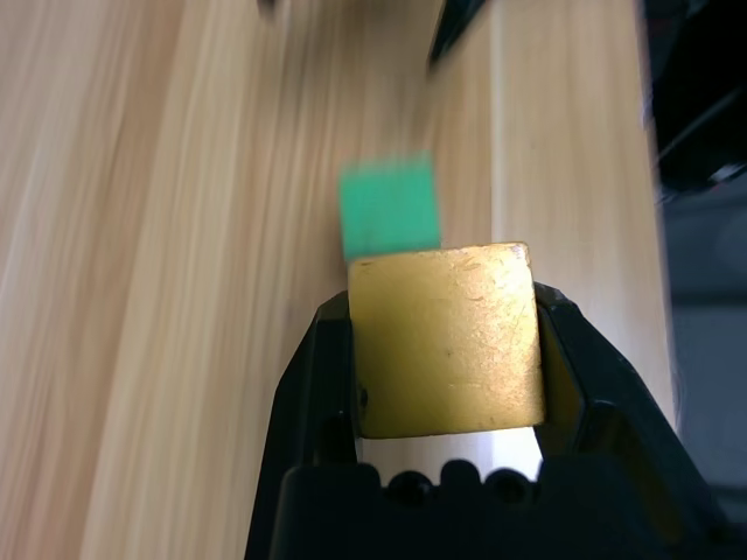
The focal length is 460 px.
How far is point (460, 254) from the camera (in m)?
0.101
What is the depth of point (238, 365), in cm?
26.3
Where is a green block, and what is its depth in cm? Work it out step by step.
Pixel: (391, 210)
Opposite edges: (340, 216), (437, 200)
Apparent span = √((437 − 340)² + (216 − 200)²) = 98 px
True span ≈ 4.1 cm
Depth = focal length × true span / apparent span = 460 × 4.1 / 98 = 19.2 cm
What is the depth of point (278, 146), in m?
0.293
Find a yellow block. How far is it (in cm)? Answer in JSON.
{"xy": [449, 338], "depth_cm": 9.9}
